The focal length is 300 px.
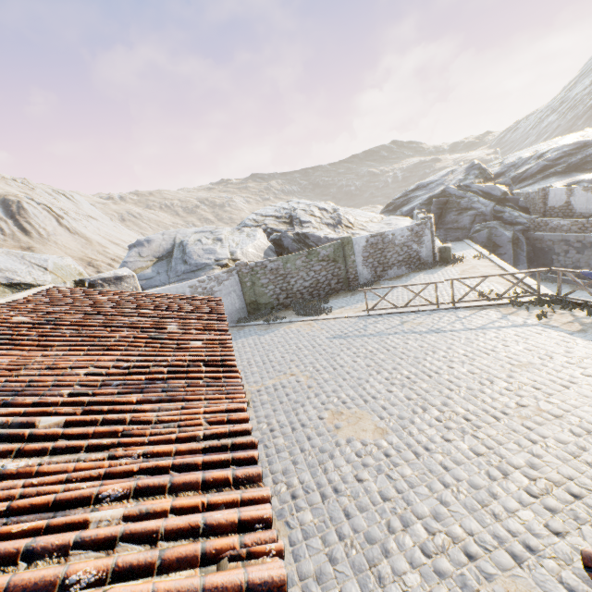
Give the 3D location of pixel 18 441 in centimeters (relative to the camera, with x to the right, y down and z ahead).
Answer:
(-219, 115, 233)

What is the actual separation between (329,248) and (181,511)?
1622cm

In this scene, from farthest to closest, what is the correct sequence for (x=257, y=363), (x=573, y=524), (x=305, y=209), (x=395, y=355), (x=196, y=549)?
(x=305, y=209)
(x=257, y=363)
(x=395, y=355)
(x=573, y=524)
(x=196, y=549)

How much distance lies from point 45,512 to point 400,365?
28.2 feet

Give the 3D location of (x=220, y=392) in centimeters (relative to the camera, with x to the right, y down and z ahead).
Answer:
(-87, 112, 343)

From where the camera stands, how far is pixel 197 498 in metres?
2.03

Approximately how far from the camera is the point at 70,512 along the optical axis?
1.81m

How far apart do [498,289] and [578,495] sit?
10313mm

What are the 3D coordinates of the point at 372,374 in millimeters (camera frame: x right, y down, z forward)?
(2284, 2339, 8859)

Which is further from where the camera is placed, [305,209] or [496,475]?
[305,209]

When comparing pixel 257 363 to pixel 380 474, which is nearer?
pixel 380 474

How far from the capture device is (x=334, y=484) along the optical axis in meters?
5.59

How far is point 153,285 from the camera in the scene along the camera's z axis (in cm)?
1638

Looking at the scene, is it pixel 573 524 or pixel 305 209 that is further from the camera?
pixel 305 209

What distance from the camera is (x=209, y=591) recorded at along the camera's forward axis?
58.1 inches

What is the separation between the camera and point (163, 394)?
3229 mm

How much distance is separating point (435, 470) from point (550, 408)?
3.05 m

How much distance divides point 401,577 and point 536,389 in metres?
5.26

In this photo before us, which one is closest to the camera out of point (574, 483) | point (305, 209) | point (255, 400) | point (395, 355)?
point (574, 483)

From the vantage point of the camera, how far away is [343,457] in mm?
6141

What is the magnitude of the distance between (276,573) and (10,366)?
3.66 meters

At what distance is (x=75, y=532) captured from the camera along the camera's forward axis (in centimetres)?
168

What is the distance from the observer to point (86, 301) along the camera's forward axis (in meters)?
6.51
